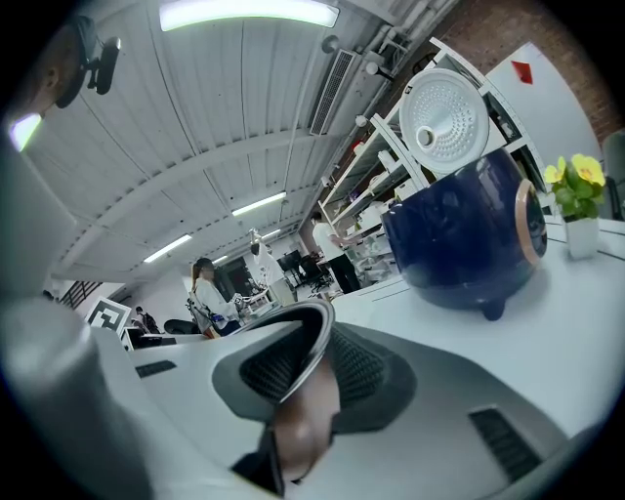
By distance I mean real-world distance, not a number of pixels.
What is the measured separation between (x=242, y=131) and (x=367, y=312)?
7.732 feet

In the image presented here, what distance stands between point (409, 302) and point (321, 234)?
6.924 feet

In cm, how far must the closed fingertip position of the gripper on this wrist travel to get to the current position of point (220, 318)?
149.5

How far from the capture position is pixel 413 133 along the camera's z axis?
316 mm

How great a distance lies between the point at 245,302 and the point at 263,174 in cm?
240.8

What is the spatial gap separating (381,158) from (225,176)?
93.35 inches

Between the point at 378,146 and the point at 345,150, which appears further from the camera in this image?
the point at 345,150

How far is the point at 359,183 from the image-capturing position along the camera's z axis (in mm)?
2507

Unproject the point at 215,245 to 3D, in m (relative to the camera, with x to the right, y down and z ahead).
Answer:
(-3.358, -0.194, 4.363)

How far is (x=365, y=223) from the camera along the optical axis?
2.135 meters

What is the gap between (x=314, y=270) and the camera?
15.186ft

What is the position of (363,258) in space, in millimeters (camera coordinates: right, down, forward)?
(813, 118, 2434)

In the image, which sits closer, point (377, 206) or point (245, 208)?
point (377, 206)

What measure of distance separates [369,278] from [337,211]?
1.377 metres

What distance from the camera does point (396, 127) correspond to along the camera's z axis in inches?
48.40

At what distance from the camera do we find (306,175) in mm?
3391

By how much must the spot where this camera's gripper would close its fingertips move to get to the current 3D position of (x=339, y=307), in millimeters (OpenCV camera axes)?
(94, 154, 416)

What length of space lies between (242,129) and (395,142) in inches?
72.14

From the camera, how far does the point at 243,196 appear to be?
293.8cm

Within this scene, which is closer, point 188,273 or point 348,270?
point 348,270

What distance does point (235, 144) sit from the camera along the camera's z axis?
5.233 ft

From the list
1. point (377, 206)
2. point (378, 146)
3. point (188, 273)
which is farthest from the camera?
point (188, 273)

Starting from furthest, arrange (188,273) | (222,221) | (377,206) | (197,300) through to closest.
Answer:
(188,273) > (222,221) > (377,206) > (197,300)

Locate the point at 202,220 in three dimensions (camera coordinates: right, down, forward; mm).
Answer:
(-2545, -702, 2799)

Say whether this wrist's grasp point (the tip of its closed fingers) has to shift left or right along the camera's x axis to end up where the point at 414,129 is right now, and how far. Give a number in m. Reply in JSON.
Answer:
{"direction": "right", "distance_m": 0.294}

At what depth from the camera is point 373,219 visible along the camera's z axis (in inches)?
75.91

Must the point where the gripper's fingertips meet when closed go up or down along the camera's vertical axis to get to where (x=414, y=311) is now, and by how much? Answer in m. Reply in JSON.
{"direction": "down", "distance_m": 0.073}
